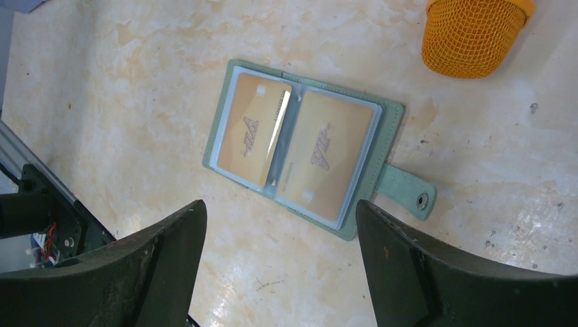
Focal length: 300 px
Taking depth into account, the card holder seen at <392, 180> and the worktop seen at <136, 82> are 0.31 m apart.
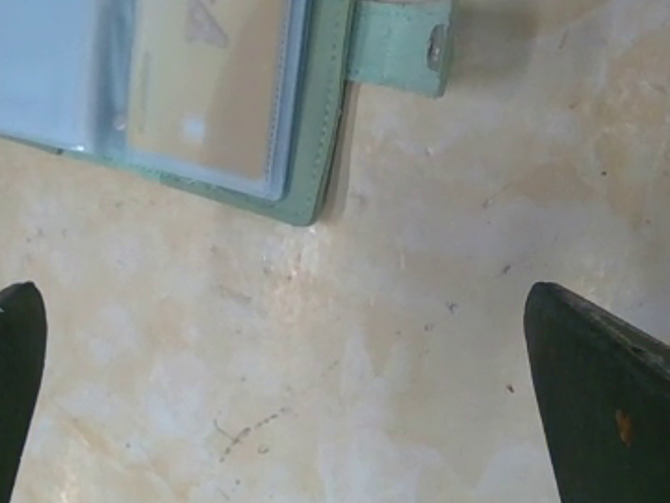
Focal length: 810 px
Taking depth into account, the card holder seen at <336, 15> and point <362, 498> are 0.13 m apart.
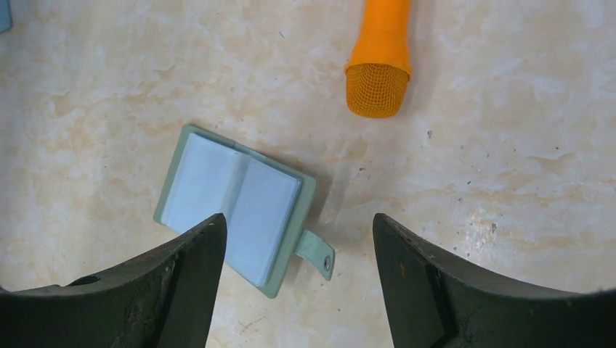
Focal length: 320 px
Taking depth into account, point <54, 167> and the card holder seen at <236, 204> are 0.25 m apart.
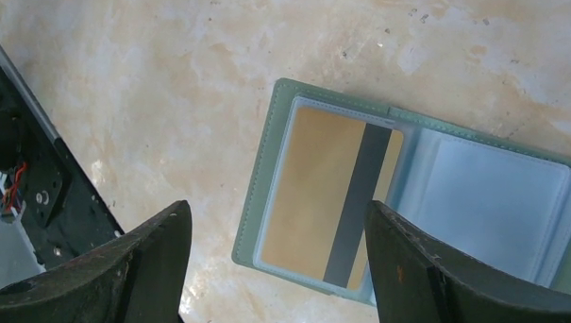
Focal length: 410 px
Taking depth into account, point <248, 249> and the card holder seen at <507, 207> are 0.13 m apart.
